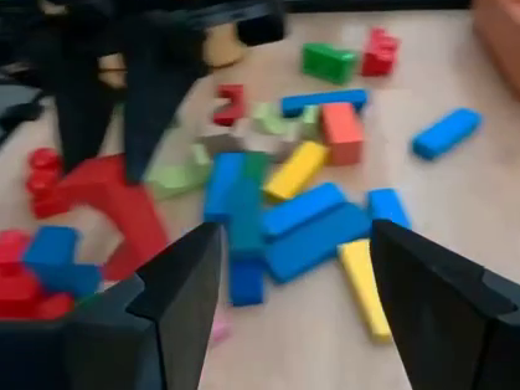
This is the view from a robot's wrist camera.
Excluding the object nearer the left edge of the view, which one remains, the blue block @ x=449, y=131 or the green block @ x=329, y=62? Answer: The blue block.
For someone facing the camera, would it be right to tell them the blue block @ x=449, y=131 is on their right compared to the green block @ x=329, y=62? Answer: No.
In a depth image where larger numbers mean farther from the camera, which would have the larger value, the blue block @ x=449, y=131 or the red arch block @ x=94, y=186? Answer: The blue block.
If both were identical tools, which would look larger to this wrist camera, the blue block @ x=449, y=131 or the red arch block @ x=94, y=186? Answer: The red arch block.
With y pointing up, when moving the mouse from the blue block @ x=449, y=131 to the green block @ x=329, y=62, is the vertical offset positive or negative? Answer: Positive.
